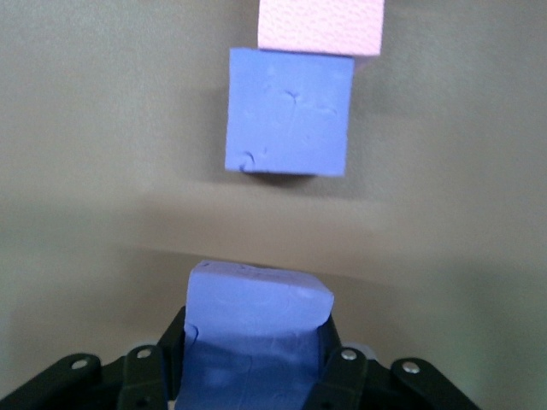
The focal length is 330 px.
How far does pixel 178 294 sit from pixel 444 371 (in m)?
0.207

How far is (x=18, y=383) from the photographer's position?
0.822 ft

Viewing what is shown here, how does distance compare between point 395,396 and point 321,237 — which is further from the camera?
point 321,237

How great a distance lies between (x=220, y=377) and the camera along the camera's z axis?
12.6cm

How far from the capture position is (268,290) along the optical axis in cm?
12.9

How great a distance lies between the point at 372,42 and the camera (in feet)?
0.496

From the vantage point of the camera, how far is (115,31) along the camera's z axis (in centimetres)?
20.8

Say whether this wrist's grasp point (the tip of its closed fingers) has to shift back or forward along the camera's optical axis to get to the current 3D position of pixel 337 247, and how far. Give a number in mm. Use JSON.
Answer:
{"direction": "forward", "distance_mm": 69}

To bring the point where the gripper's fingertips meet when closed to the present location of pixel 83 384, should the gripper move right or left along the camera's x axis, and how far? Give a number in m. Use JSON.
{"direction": "left", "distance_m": 0.048}

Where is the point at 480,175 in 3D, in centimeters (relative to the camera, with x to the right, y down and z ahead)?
(13.9, -2.3, 22.3)

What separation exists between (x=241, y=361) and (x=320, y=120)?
0.111 m

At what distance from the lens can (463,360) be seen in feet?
0.817

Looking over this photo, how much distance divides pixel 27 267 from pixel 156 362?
0.195 meters

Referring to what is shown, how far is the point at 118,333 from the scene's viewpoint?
0.246 metres

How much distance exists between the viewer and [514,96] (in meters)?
0.214

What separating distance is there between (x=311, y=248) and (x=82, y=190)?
16.3 cm

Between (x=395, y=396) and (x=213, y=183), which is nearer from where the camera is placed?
(x=395, y=396)

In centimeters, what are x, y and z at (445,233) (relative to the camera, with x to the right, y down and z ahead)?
(11.9, 1.7, 23.0)

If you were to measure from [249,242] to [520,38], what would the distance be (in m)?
0.218

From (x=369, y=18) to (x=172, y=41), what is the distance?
125mm

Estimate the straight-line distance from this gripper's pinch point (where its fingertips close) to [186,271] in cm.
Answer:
9.0

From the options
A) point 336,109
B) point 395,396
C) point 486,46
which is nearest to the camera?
point 395,396

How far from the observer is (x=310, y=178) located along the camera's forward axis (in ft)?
0.735

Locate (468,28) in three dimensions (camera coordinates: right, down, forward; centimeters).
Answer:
(12.1, -11.4, 20.7)

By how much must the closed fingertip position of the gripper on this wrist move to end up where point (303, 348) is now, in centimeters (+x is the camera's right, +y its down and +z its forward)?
(2.1, -0.7, -3.5)

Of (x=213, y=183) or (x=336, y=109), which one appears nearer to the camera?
(x=336, y=109)

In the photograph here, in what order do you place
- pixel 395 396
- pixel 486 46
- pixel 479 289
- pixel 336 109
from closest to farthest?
1. pixel 395 396
2. pixel 336 109
3. pixel 486 46
4. pixel 479 289
